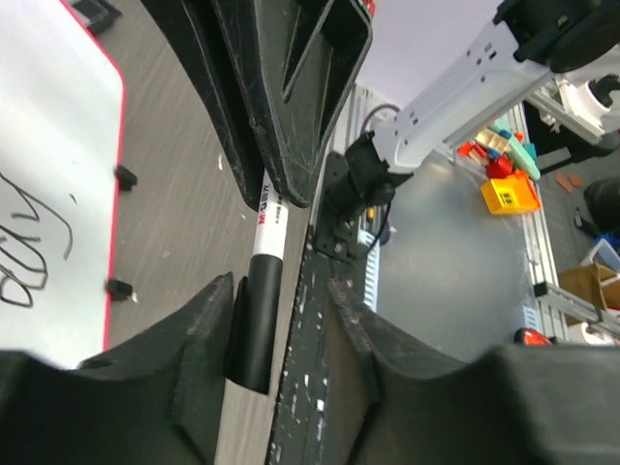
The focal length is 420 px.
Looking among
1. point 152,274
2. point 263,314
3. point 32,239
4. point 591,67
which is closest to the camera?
point 263,314

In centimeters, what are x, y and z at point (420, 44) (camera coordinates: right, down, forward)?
(20.0, -34.1, 76.9)

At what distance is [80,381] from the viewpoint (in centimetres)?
4.1

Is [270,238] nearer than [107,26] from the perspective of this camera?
Yes

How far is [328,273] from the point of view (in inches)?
24.04

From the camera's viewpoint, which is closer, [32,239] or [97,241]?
[32,239]

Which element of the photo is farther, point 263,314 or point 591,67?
point 591,67

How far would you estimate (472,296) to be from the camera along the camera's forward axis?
75.3cm

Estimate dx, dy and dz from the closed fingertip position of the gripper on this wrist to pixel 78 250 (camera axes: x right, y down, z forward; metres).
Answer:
(-0.209, -0.002, 0.236)

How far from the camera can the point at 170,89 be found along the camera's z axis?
1.992 feet

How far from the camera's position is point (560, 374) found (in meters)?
0.034

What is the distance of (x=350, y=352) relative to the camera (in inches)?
3.52

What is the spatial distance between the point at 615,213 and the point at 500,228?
8.802ft

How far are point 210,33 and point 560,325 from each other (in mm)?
922

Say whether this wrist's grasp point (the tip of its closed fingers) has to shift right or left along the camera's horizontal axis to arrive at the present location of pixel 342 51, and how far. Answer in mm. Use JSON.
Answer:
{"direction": "right", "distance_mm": 24}

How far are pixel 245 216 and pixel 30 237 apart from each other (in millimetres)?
287

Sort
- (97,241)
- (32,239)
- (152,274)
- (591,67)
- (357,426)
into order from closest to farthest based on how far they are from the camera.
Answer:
(357,426) < (32,239) < (97,241) < (152,274) < (591,67)

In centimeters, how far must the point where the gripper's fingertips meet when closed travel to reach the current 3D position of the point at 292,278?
42.9

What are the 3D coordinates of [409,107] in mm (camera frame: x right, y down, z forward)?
(119, -152, 515)

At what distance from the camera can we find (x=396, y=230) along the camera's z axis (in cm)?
72.8

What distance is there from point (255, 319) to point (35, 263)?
0.295 metres

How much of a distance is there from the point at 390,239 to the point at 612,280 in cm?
182.6

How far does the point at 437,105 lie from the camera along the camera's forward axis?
47.7 cm

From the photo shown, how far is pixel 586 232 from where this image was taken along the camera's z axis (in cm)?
293.0

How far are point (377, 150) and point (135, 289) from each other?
1.128ft

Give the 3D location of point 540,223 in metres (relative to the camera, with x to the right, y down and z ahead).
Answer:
(0.529, -0.021, 0.993)

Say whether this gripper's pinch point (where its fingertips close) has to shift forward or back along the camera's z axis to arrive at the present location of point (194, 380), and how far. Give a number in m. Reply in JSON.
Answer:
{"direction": "back", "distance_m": 0.068}
